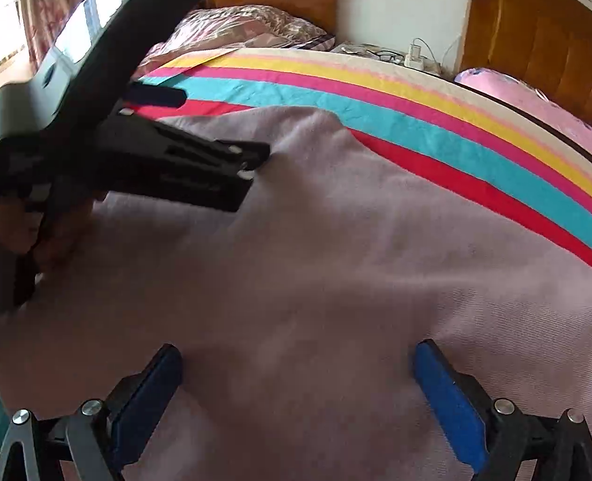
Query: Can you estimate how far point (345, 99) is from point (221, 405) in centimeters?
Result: 27.8
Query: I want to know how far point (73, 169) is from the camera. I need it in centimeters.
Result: 9.1
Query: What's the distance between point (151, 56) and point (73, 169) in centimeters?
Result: 141.6
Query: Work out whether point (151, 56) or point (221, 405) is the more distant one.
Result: point (151, 56)
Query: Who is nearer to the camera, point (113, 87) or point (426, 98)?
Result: point (113, 87)
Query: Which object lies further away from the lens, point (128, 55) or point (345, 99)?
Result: point (345, 99)
